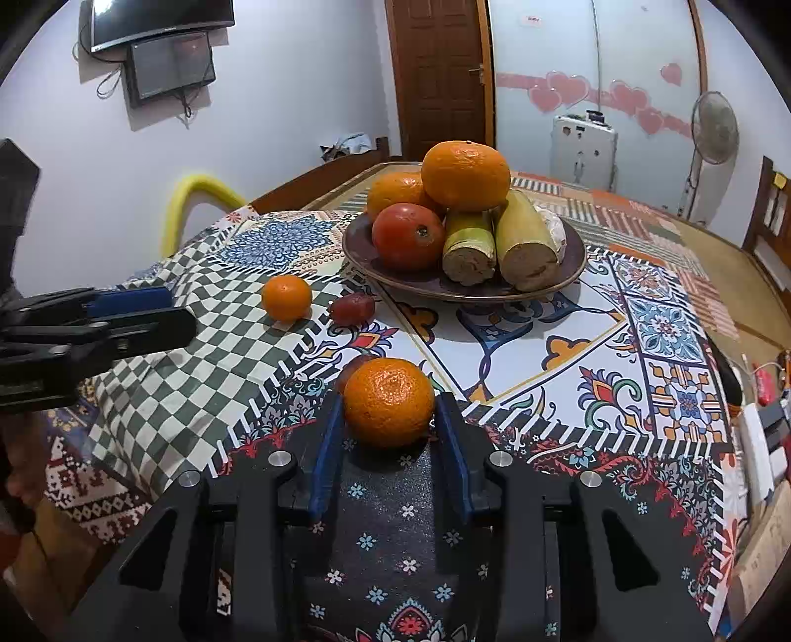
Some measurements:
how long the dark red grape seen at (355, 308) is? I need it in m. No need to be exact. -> 0.03 m
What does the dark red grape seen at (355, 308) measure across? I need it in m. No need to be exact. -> 0.02 m
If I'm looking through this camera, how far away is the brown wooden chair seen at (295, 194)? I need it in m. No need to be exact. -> 0.86 m
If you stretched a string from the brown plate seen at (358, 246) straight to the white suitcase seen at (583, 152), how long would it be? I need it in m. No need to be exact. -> 1.65 m
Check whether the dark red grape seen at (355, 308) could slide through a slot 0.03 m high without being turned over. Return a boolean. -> true
